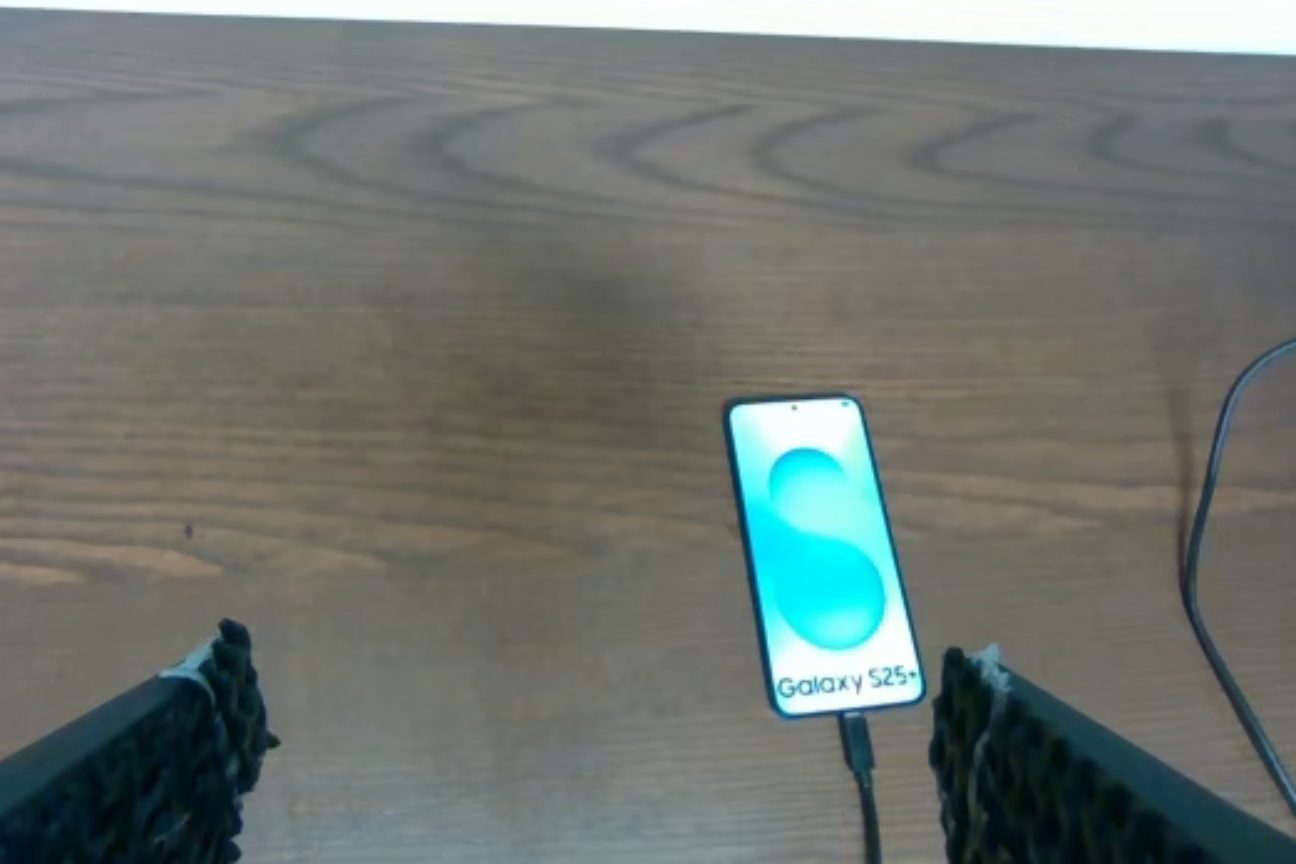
What's the actual width across the phone at pixel (840, 654)? Roughly is fine.
7 cm
For this image, determine the depth of the phone at pixel (840, 654). Roughly is fine.
38 cm
Let me know the length of the phone at pixel (840, 654). Roughly is fine.
16 cm
